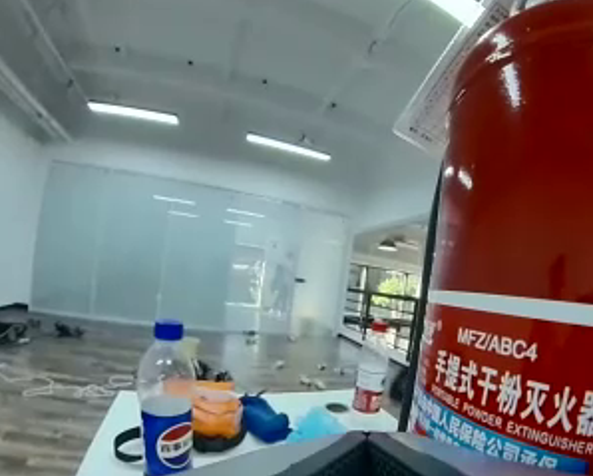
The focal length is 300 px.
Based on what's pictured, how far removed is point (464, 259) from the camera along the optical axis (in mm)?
82

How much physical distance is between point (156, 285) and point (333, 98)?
152.43 inches

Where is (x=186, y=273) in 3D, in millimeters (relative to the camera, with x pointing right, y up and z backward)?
(-1785, -543, -4848)

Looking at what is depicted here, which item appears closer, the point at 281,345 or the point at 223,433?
the point at 223,433

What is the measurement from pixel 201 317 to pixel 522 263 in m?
5.175

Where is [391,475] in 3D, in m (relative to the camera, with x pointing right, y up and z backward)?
(0.026, -0.072, -0.071)

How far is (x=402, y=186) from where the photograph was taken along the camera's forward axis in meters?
4.564

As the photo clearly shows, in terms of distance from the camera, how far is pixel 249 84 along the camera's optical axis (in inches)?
175.24

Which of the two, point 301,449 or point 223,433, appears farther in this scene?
point 223,433

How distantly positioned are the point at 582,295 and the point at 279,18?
12.765ft

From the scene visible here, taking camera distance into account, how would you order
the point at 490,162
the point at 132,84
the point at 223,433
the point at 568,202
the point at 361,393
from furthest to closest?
1. the point at 132,84
2. the point at 361,393
3. the point at 223,433
4. the point at 490,162
5. the point at 568,202

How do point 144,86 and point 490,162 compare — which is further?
point 144,86

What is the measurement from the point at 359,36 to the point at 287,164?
9.028 ft

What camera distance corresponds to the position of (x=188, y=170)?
508.2 cm

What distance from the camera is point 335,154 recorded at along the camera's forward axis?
556.5cm

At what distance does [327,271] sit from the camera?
5522 millimetres

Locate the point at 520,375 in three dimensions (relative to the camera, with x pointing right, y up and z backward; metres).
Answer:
(0.053, -0.032, -0.054)

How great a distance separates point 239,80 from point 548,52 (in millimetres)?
4934

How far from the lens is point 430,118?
0.192 meters

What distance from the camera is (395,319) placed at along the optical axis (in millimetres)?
4677

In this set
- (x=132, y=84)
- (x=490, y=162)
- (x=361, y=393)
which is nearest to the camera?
(x=490, y=162)

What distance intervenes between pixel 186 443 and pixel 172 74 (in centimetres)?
494.9

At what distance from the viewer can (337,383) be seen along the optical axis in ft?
9.556
